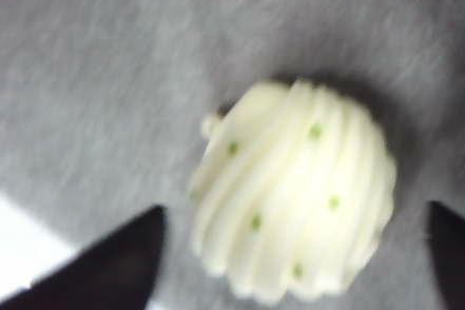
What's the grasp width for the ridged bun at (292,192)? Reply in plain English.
About 0.051 m, judging by the image.
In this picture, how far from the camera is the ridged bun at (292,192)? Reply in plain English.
That's 0.109 m.
